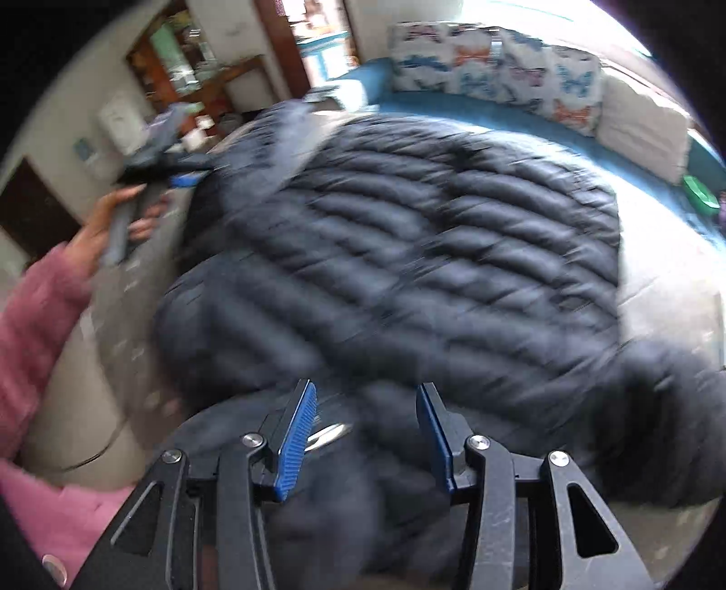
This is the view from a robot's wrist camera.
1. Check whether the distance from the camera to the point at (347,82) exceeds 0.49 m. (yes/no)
yes
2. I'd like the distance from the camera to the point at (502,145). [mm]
265 mm
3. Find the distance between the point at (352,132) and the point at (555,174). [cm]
27.4 cm
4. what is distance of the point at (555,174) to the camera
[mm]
233 mm
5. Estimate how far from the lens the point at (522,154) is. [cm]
25.4 cm
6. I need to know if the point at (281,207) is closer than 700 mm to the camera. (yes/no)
yes
